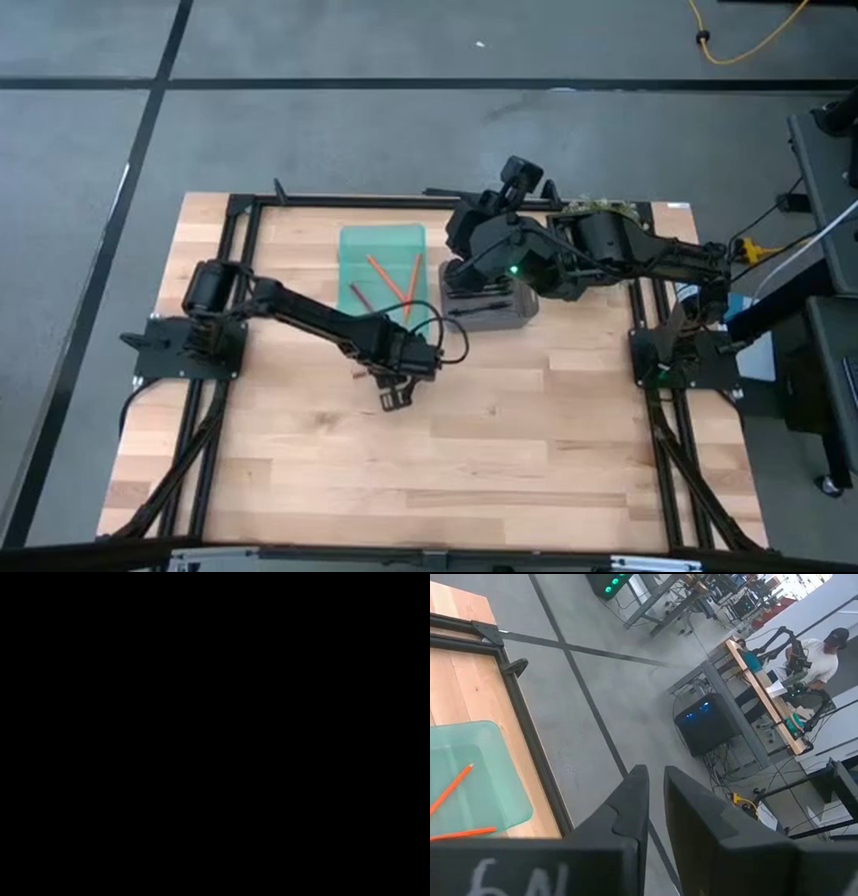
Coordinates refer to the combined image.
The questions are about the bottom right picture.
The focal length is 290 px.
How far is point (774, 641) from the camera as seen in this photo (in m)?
3.38

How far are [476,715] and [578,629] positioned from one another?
7.903 ft

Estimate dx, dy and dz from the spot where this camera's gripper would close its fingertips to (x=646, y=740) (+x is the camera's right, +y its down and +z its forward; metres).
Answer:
(0.012, 0.025, 2.492)

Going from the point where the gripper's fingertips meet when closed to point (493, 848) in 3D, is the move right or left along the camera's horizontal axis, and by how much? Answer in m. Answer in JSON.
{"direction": "left", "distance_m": 0.021}

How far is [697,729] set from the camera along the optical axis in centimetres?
306.8

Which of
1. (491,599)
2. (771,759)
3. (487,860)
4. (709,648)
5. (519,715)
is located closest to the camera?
(487,860)

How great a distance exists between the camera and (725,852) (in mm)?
56

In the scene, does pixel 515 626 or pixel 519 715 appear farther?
pixel 515 626

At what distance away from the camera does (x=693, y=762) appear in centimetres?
304.8

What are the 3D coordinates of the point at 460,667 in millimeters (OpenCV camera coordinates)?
(-379, -139, 564)

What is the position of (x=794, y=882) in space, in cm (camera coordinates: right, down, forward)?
(1.9, 1.8, 3.7)

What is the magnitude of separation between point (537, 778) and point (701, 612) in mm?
5021

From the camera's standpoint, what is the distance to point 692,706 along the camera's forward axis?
10.168ft

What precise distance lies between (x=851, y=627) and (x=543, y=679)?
3.22m

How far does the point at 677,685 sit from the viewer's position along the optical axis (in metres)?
3.44

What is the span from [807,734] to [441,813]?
133.24 inches

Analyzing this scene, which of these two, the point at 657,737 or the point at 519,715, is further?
the point at 657,737

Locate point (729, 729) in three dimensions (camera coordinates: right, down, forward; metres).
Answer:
(0.831, -0.049, 2.908)

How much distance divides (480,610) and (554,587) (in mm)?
2455

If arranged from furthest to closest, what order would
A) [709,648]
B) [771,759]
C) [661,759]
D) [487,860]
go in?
[709,648] > [771,759] > [661,759] > [487,860]

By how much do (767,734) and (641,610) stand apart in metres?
1.99

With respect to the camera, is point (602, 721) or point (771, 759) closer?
point (602, 721)

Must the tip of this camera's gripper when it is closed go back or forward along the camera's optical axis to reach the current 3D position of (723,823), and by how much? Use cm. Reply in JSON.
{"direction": "back", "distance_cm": 4.5}

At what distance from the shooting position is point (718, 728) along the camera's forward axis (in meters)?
2.96

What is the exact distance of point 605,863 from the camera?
3.8cm

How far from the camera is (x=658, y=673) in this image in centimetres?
355.2

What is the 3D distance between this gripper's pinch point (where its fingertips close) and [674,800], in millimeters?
23
